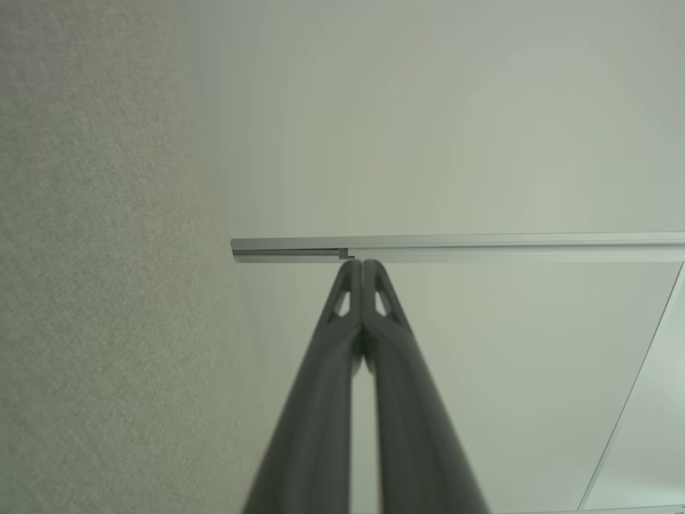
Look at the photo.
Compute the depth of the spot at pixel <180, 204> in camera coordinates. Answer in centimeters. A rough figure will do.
31

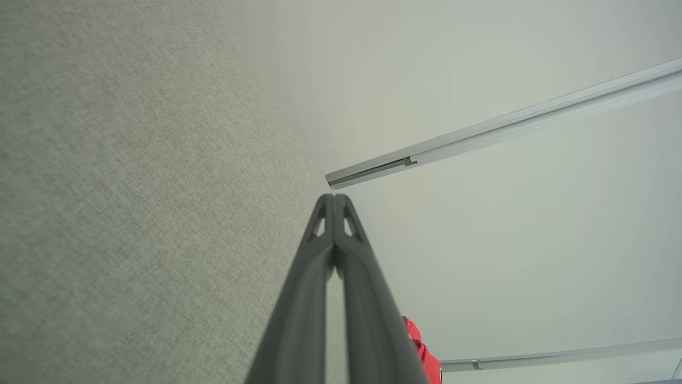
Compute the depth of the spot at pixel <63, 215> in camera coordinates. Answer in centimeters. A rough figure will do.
12

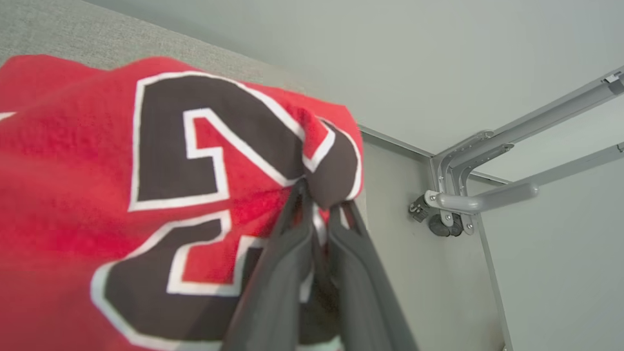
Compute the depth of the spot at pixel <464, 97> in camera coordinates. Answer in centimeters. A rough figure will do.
69

